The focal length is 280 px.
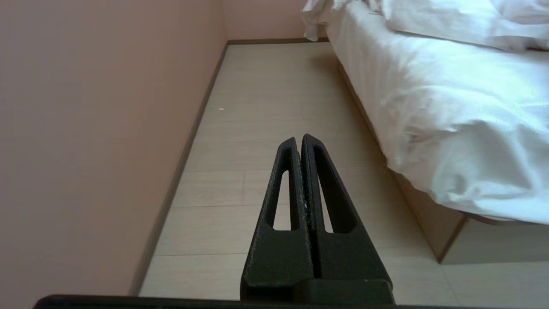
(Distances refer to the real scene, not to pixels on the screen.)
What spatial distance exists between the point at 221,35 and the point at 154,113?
1.412 metres

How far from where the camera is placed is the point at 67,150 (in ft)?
1.737

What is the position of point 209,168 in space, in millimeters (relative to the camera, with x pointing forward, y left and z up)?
(1162, 270, -42)

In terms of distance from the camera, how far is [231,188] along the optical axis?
1.069m

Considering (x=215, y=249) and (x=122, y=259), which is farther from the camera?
(x=215, y=249)

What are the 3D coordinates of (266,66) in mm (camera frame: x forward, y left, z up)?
(2002, 62, 653)

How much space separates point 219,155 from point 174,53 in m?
0.452

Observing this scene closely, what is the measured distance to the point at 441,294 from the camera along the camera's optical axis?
0.753 metres

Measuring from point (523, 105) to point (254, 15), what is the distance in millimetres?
2291

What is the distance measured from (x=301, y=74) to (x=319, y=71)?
0.464 feet

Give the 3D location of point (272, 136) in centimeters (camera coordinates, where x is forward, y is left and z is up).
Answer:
(132.9, 1.2, 10.2)

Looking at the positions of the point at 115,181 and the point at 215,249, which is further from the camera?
the point at 215,249

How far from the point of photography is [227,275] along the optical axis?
804 millimetres

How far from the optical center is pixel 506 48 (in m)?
0.566

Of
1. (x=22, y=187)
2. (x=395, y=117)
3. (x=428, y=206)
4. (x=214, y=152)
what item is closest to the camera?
(x=22, y=187)

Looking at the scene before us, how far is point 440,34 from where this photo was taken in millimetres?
642

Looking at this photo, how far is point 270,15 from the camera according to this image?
2.381 m

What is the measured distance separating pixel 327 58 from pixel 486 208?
1.774 m

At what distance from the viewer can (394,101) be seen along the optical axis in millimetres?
632

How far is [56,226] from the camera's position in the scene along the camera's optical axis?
49.6 cm

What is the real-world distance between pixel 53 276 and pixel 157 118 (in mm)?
570

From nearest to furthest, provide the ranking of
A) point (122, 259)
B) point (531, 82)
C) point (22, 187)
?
point (22, 187), point (531, 82), point (122, 259)

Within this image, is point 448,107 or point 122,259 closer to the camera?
point 448,107
